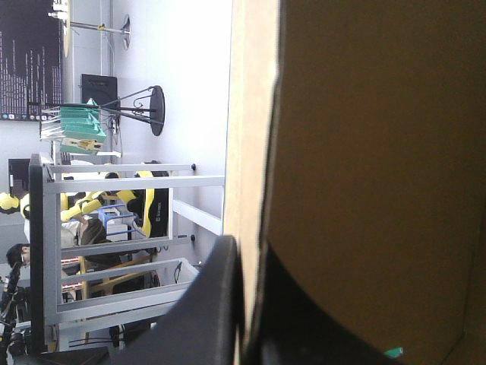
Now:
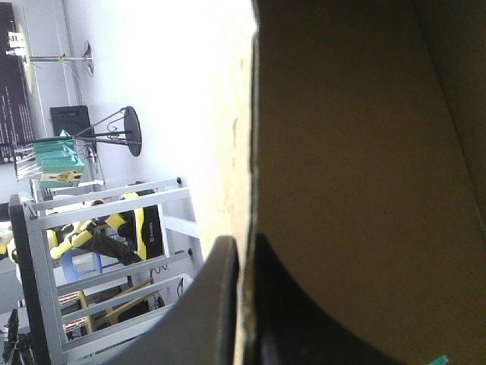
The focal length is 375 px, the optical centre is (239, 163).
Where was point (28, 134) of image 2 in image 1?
[56, 96]
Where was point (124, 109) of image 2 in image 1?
[153, 88]
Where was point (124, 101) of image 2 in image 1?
[154, 80]
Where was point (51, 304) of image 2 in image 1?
[53, 264]
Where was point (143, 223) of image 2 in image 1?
[152, 202]
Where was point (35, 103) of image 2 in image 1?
[68, 67]
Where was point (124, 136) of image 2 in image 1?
[148, 114]
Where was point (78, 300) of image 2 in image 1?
[78, 264]
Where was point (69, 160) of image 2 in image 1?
[92, 129]
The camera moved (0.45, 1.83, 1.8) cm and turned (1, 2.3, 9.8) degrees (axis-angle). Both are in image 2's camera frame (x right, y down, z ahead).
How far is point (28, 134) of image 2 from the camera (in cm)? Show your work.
Match in image 1: (56, 96)
Lens distortion: small
With the camera's turn undone = (56, 96) rotated by (-1, -2.3, -9.8) degrees = (29, 135)
Disparity in x = 29 − 28 = 1 px, too small to triangulate
Depth by eye ≈ 497.6 cm
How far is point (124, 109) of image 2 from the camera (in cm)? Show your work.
Match in image 1: (153, 88)
Lens distortion: small
With the camera's turn undone = (153, 88) rotated by (-1, -2.3, -9.8) degrees = (126, 111)
Disparity in x = 126 − 124 = 2 px, too small to triangulate
Depth by eye ≈ 394.8 cm
